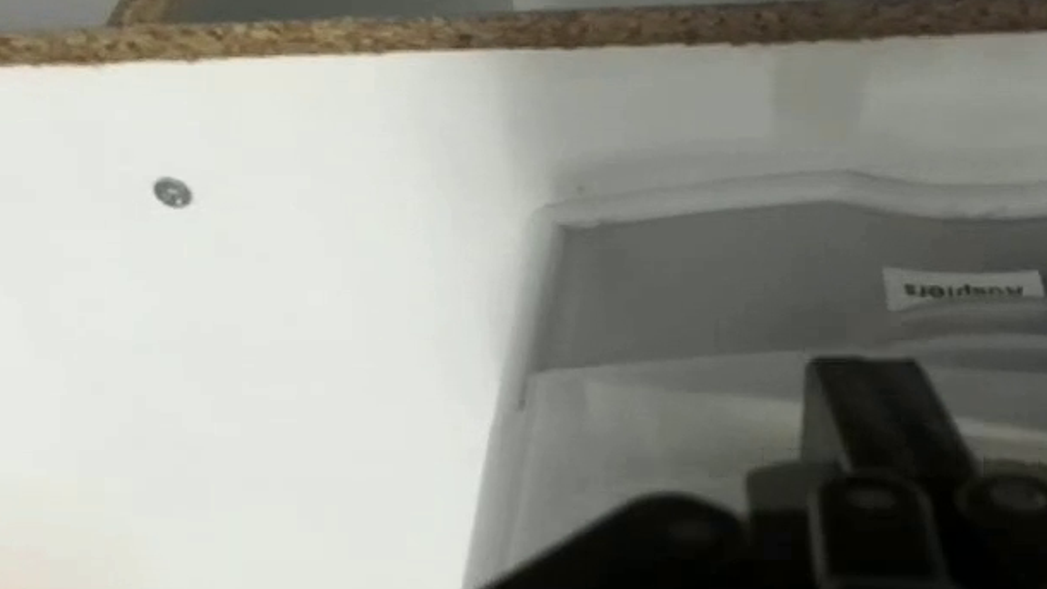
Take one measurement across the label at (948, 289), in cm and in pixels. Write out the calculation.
Actual size ≈ 2.8 cm
Edges: (886, 289), (1044, 289)
Size in the image = 1044 − 886 = 158 px
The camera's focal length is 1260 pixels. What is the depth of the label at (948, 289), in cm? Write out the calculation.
Distance = focal length × actual size / size in the image = 1260 × 2.8 / 158 = 22.3 cm
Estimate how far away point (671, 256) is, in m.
0.244
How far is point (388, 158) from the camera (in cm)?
25.4
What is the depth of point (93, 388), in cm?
32.2
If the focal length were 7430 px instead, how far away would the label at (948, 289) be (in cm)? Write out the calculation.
Distance = focal length × actual size / size in the image = 7430 × 2.8 / 158 = 131.7 cm
